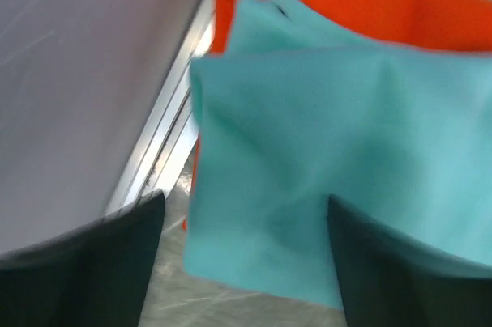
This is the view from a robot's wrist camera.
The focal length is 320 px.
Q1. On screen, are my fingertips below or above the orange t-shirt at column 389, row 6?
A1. The fingertips appear below the orange t-shirt at column 389, row 6 in the picture.

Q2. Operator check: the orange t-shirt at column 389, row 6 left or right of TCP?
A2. My answer: right.

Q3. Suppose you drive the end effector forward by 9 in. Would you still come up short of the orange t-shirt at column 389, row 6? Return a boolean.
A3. false

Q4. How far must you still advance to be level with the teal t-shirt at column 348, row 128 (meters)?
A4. 0.027 m ahead.

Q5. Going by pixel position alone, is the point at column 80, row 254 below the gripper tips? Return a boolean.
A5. True.

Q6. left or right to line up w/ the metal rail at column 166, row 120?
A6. It's left for the metal rail at column 166, row 120.

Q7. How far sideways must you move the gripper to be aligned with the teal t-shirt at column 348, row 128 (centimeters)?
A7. Roughly 4.9 cm right for the teal t-shirt at column 348, row 128.

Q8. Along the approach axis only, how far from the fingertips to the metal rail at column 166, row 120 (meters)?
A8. It's 0.107 m.

